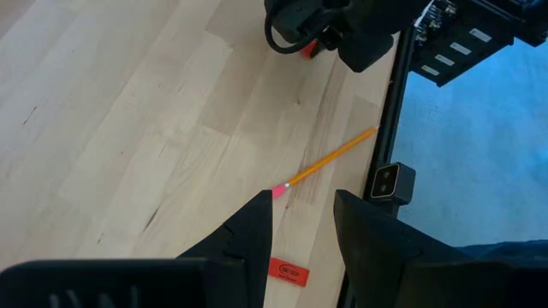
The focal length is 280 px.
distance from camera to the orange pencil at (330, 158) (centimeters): 37.2
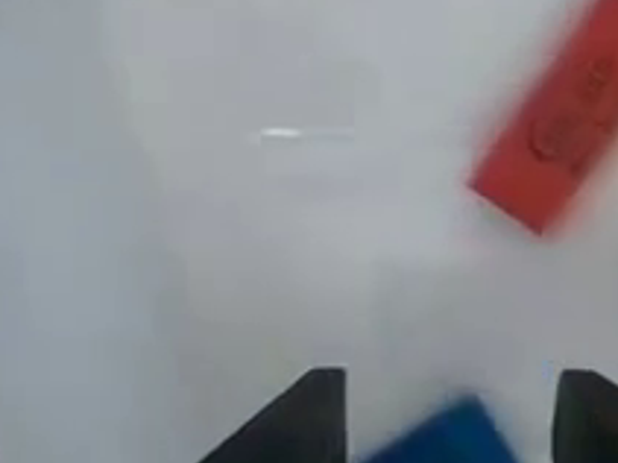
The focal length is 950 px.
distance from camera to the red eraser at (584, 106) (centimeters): 18.2
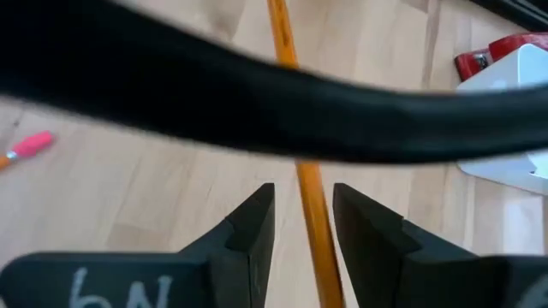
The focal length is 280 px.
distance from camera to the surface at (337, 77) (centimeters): 32.6
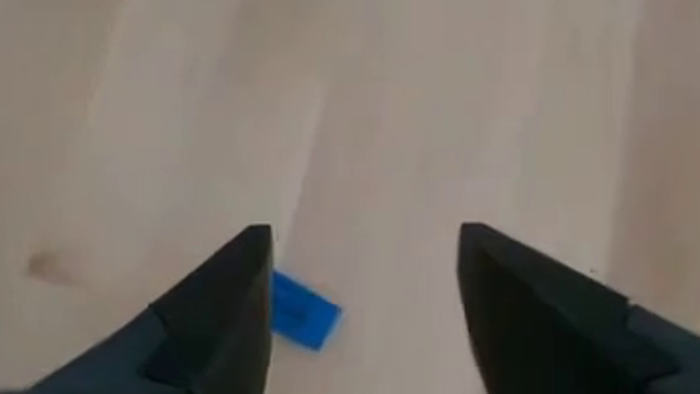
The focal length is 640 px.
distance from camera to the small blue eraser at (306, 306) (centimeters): 25.4
